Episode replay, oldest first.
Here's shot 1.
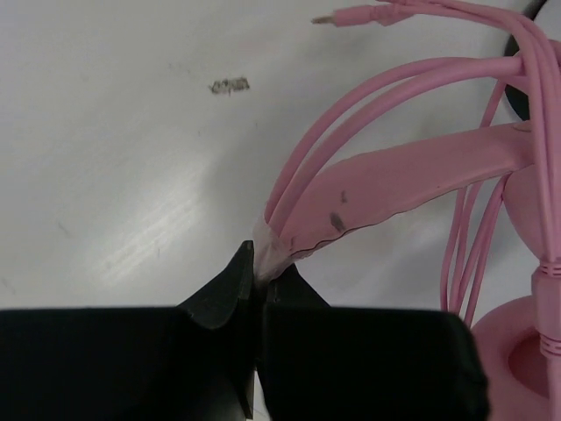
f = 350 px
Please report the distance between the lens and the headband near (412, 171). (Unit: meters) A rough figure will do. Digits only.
0.12
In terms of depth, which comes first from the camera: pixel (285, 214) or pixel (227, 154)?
pixel (285, 214)
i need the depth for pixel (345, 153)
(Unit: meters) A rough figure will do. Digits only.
0.29
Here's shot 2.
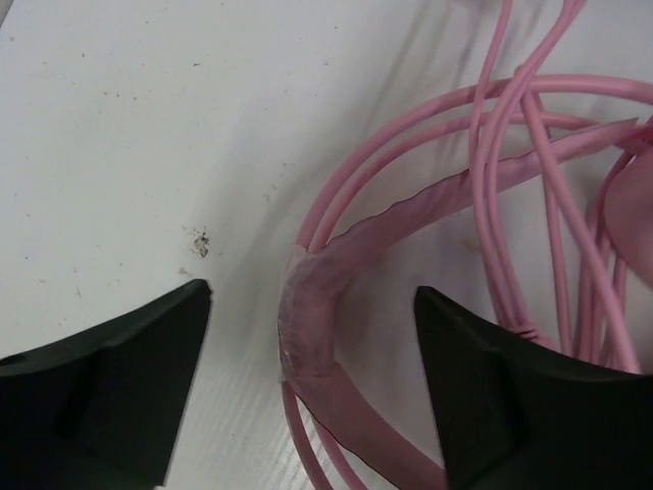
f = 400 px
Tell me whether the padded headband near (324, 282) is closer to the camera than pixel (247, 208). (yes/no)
yes
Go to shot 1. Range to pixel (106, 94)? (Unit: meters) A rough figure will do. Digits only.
0.26
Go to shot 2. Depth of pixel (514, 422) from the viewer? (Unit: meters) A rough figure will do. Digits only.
0.07
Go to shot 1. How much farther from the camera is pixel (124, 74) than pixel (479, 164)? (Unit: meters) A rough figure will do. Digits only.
0.15
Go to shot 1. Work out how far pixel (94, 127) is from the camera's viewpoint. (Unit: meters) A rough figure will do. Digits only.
0.26
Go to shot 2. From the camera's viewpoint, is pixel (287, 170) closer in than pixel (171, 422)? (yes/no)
no
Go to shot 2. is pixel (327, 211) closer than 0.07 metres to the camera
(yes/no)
no
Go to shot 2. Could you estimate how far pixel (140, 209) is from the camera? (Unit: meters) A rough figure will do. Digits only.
0.19
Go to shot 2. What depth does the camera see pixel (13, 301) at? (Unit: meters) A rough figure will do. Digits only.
0.19
